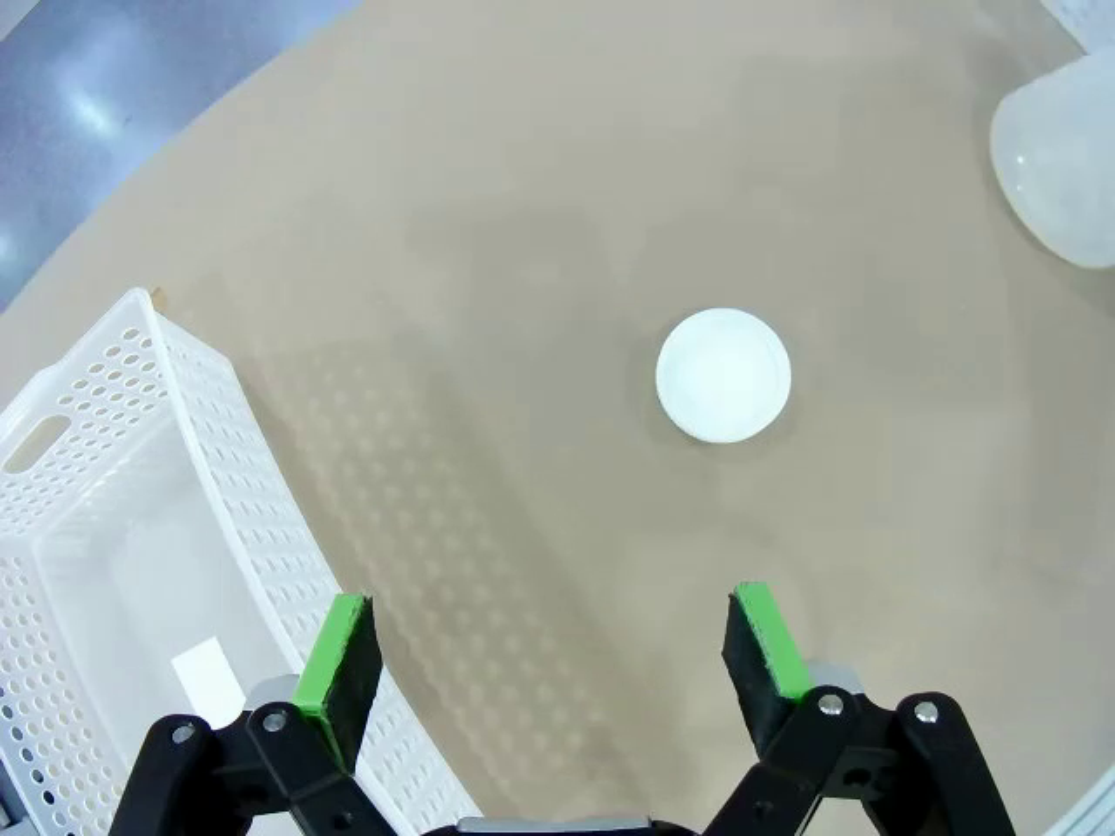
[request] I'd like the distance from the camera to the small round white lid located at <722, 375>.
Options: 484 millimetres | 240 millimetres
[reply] 240 millimetres
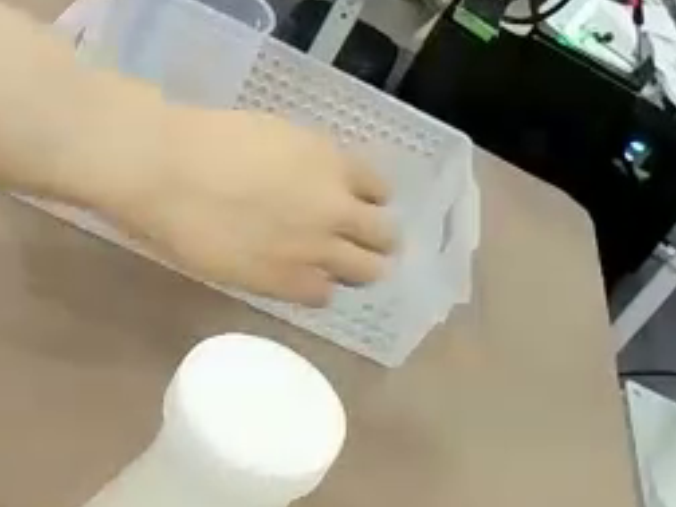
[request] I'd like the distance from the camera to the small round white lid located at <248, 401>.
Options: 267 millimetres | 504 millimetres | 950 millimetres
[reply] 267 millimetres
